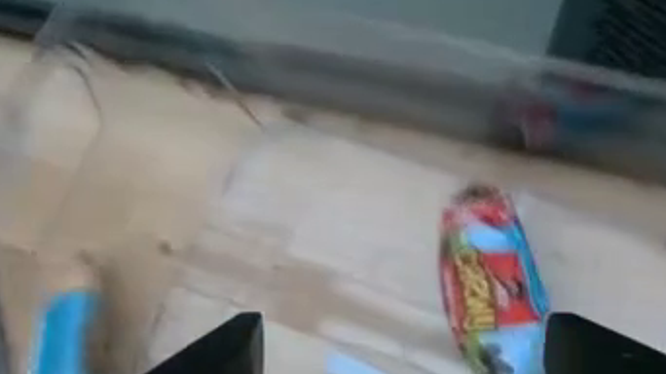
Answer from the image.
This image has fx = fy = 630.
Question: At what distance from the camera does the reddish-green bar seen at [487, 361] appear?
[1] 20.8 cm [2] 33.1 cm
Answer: 1

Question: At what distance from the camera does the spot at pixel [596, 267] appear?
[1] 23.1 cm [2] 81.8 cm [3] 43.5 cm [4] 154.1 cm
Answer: 1

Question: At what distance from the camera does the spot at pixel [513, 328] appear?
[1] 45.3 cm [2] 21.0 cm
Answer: 2

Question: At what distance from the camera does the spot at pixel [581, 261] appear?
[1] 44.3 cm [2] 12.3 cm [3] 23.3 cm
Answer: 3

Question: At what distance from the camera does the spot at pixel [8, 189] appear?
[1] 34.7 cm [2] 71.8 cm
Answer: 1

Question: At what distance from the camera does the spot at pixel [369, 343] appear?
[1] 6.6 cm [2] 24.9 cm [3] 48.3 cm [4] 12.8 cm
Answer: 2

